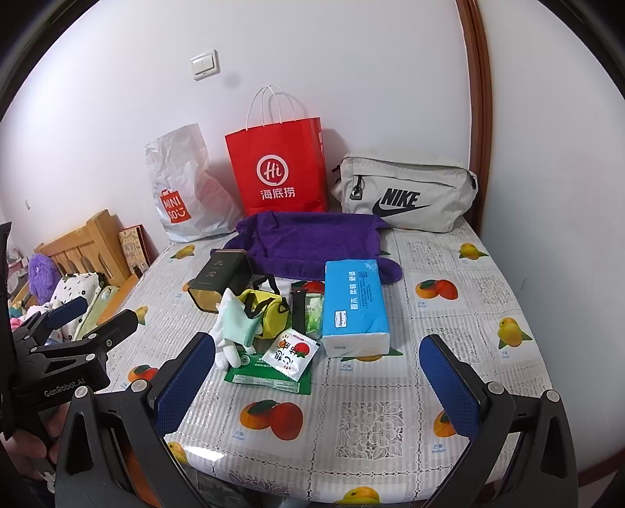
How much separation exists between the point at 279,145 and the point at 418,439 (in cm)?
62.2

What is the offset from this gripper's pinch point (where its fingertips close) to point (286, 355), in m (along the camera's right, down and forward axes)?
(-0.043, 0.087, 0.187)

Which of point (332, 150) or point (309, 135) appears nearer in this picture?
point (309, 135)

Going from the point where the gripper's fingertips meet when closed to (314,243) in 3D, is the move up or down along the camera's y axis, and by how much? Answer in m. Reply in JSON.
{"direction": "up", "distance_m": 0.088}

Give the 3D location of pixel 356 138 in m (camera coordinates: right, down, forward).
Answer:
(0.114, -0.365, 0.618)

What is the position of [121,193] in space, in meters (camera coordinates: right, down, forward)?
(-0.834, -0.308, 0.738)

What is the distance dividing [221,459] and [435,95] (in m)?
0.918

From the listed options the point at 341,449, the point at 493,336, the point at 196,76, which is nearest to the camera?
the point at 341,449

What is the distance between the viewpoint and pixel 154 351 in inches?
13.67

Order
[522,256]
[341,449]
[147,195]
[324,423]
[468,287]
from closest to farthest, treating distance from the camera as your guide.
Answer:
[341,449]
[324,423]
[468,287]
[522,256]
[147,195]

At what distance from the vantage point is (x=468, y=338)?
0.307 meters

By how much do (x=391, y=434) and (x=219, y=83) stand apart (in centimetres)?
88.4

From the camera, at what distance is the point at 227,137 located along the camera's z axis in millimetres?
525

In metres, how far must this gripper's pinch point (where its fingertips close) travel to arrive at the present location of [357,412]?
0.197

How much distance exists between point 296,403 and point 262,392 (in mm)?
50

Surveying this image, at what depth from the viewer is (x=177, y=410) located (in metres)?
0.066

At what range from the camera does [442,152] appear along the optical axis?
0.608 meters

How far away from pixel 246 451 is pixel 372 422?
159mm

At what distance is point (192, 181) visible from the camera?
1.705ft

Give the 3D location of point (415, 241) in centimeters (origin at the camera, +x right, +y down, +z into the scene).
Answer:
(22.9, -5.7, 52.5)

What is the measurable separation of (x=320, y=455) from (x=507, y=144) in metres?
0.787

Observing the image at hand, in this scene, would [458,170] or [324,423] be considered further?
[458,170]

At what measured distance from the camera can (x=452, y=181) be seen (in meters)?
0.497

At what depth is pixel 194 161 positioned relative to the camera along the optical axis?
0.505 m

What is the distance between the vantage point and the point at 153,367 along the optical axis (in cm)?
32.1

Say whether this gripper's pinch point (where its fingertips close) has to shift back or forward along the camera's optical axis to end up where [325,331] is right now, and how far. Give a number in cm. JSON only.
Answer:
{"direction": "forward", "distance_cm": 17.0}

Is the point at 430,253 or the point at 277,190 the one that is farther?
the point at 277,190
